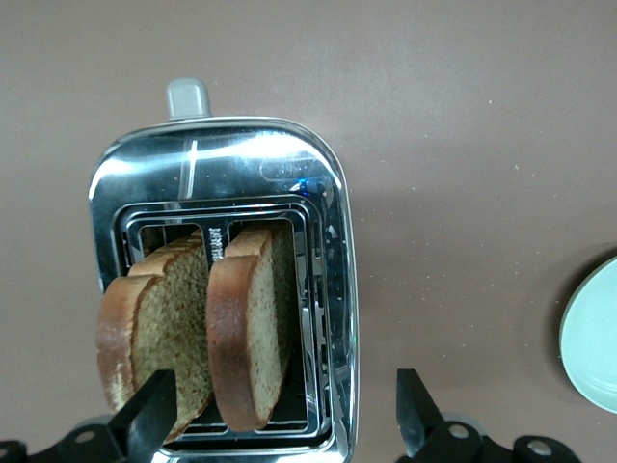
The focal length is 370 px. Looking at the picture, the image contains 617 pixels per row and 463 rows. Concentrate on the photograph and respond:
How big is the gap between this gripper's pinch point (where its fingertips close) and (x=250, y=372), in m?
0.024

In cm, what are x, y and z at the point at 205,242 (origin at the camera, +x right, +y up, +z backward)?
(-6.0, -0.4, -21.3)

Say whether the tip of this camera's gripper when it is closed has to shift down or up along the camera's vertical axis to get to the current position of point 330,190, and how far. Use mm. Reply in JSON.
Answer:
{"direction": "up", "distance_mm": 87}

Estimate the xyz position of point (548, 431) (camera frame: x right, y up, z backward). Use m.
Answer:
(0.280, -0.232, -0.439)

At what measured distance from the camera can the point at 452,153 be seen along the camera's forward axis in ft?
1.226

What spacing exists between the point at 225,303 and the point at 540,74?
36.7cm

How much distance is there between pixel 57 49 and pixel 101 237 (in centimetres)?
26.9

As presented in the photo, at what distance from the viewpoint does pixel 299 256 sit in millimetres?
214

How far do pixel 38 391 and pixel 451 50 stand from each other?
596 mm

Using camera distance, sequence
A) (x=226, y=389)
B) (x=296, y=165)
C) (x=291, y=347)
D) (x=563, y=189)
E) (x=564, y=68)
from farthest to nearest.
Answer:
(x=563, y=189)
(x=564, y=68)
(x=291, y=347)
(x=296, y=165)
(x=226, y=389)

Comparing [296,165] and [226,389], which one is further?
[296,165]

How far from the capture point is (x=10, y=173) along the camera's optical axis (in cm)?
39.1

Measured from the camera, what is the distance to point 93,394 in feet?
1.461

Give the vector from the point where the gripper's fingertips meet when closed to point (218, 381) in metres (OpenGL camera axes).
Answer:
(-0.034, -0.006, -0.011)

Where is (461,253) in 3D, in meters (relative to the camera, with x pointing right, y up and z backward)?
(0.159, -0.019, -0.395)

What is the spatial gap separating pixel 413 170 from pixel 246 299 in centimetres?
26.0

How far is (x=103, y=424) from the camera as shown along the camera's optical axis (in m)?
0.112

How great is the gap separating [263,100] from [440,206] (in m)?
0.209

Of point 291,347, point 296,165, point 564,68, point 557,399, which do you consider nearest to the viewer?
point 296,165

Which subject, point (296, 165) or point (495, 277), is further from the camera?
point (495, 277)

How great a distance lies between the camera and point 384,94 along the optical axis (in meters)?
0.364

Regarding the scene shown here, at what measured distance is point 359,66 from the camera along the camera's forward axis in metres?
0.359

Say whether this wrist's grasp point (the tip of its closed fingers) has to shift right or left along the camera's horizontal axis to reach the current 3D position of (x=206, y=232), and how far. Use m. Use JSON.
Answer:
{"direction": "left", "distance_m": 0.049}

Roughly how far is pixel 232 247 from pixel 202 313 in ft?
0.244

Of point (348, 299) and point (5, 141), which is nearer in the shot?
point (348, 299)

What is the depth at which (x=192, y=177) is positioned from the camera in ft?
0.665

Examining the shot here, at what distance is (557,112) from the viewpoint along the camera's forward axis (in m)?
0.362
